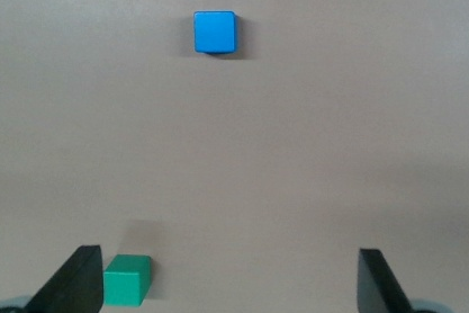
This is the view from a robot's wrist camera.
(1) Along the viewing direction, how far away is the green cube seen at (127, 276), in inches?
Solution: ~22.4in
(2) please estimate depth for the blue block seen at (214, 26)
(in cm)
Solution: ~53.3cm
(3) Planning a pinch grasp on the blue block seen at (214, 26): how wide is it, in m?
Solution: ~0.051m
